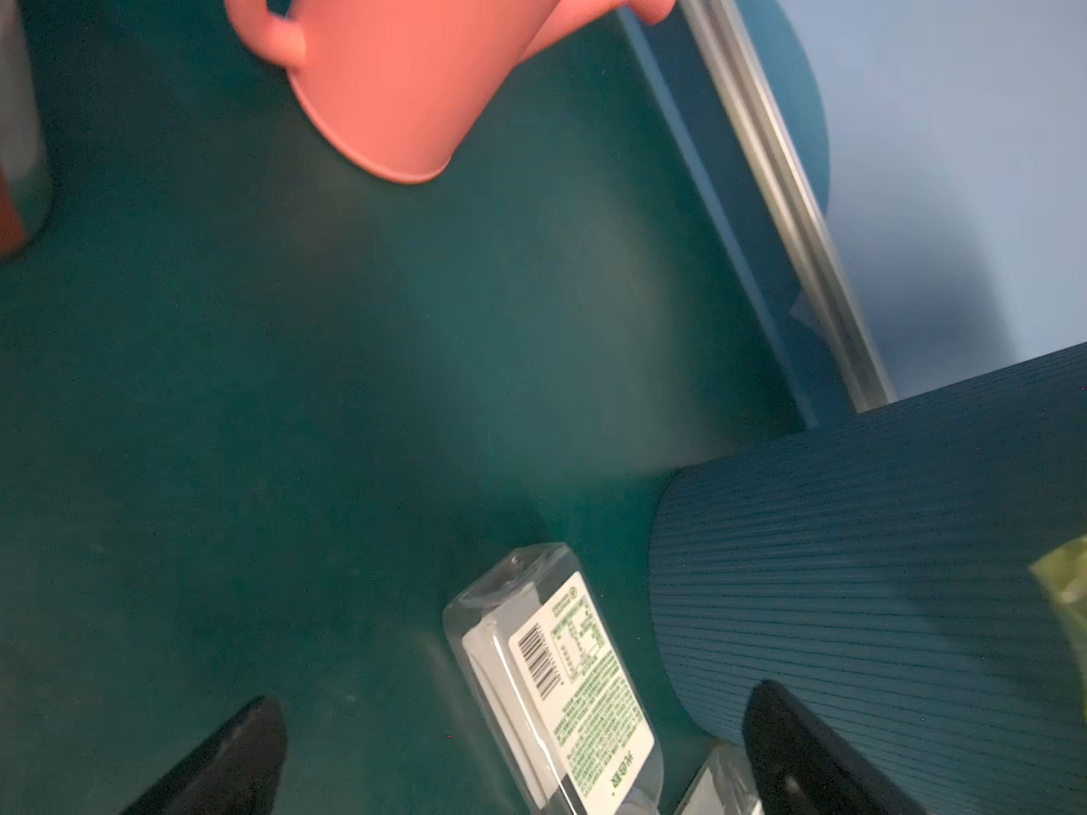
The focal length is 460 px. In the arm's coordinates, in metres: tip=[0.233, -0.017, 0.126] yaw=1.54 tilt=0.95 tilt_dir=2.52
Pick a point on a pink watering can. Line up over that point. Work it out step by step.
Pink watering can: at (401, 69)
Where the gripper would land: (320, 653)
Offset right in the picture ≈ -0.009 m, ignoring height (the point only appears right of the landing spot because of the viewpoint)
Offset up in the picture ≈ 0.219 m
Picture right, in the arm's axes = (cos(yaw), sin(yaw)) = (cos(1.54), sin(1.54)) = (0.031, 1.000)
Picture up, in the arm's axes = (-sin(yaw), cos(yaw)) = (-1.000, 0.031)
Move = offset right × picture right + offset up × picture up = -0.009 × (0.031, 1.000) + 0.219 × (-1.000, 0.031) = (-0.219, -0.002) m
Goal = tip + move = (0.233, -0.017) + (-0.219, -0.002) = (0.014, -0.019) m
Length of the move = √((-0.219)² + (-0.002)²) = 0.219 m
Already lined up (within 0.02 m)? 0.219 ≥ 0.02, so no
